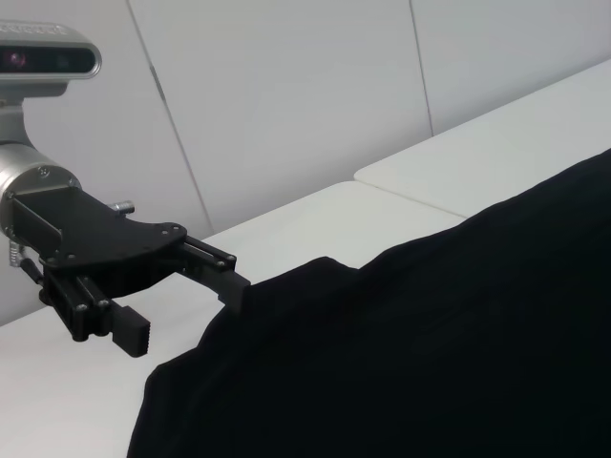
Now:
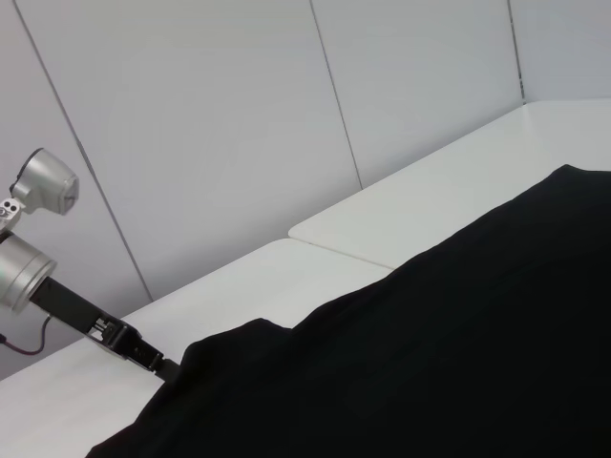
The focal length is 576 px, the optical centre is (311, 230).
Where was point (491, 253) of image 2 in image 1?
[577, 207]
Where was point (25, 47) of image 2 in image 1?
out of view
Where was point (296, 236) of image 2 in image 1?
[362, 179]
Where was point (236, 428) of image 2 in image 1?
[301, 359]
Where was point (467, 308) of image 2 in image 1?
[549, 261]
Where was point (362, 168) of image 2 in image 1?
[435, 115]
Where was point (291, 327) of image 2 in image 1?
[358, 267]
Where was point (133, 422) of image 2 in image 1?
[196, 345]
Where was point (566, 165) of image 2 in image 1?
out of view
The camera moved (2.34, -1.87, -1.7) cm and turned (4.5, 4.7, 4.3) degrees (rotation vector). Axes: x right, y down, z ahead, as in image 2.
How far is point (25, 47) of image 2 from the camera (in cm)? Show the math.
Same point in image 1: out of view, so can't triangulate
Depth ≈ 71.1 cm
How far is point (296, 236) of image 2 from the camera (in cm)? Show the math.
Same point in image 1: (362, 179)
Lens distortion: small
Corrected for the turn = (362, 179) rotated by (-4.5, -4.7, -4.3) degrees = (312, 223)
Parallax in x = 312 - 296 = 16 px
Pixels from centre = 312 - 311 = 1 px
Depth = (focal length · move right - pixels from centre · move ahead) / parallax = (576 · 2.34 - 1 · (-1.7)) / 16 = (1347.84 - (-1.7)) / 16 = 1349.54 / 16 = 84.3 cm
